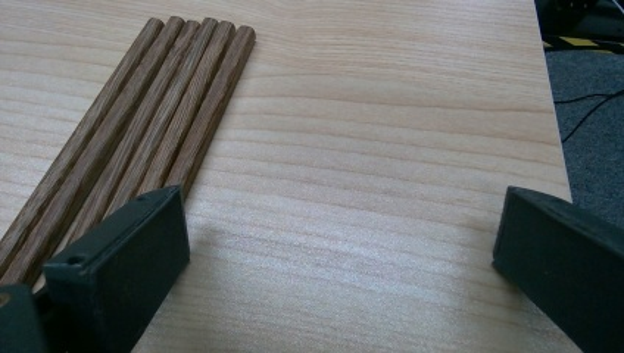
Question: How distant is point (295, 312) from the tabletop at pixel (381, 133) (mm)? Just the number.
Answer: 68

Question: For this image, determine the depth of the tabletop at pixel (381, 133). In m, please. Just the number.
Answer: 0.117

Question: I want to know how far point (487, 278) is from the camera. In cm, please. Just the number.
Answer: 9.4

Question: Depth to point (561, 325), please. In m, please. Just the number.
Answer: 0.068

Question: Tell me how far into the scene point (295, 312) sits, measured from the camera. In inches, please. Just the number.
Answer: 3.6

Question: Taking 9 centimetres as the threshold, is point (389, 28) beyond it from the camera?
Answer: yes

